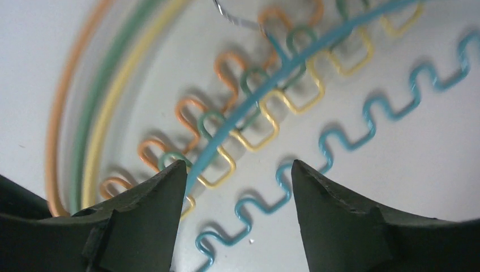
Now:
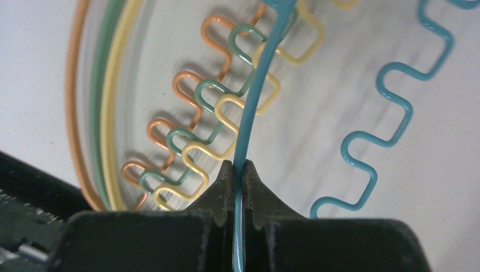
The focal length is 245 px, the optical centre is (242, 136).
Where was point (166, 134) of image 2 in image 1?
[158, 156]
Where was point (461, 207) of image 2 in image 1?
hidden
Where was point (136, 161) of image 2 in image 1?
[118, 178]
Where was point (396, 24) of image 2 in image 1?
[381, 93]
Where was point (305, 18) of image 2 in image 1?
[310, 74]
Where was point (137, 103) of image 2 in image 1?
[133, 120]
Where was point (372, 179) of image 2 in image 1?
hidden
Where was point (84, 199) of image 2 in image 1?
[47, 209]
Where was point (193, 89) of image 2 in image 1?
[196, 117]
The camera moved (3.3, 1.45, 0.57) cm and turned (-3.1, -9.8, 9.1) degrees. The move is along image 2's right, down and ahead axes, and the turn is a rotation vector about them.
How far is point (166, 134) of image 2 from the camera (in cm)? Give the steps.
Same point in image 1: (158, 156)
Lens distortion: small
Without the rotation = (158, 156) rotated by (3.1, 9.8, -9.1) degrees = (206, 151)
Disparity in x = 206 − 166 = 40 px
Pixels from centre = 206 − 242 = -36 px
Depth = (focal length × move right − pixels from centre × move ahead) / disparity = (245 × 3.3 − (-36) × 0.57) / 40 = (808.5 − (-20.52)) / 40 = 829.02 / 40 = 20.7 cm
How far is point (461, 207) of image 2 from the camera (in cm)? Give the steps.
Same point in image 1: hidden, so can't triangulate
Estimated depth ≈ 21.6 cm
